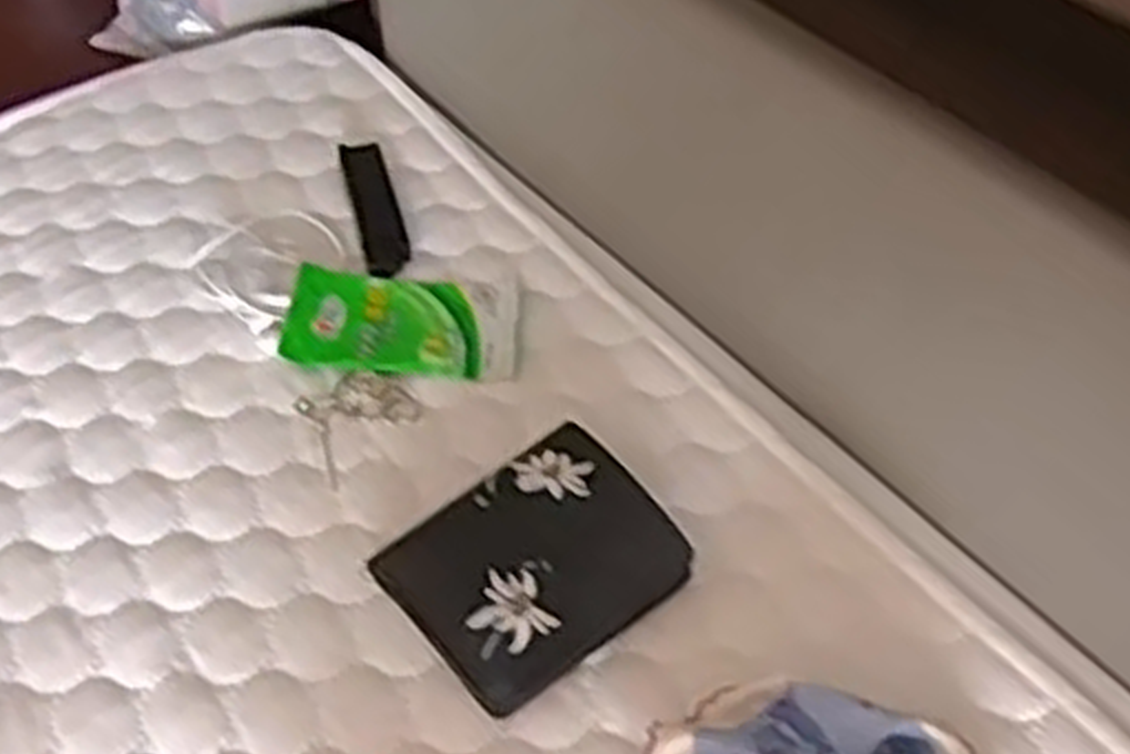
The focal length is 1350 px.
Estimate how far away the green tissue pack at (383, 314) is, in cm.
70.6
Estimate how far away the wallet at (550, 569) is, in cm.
58.5
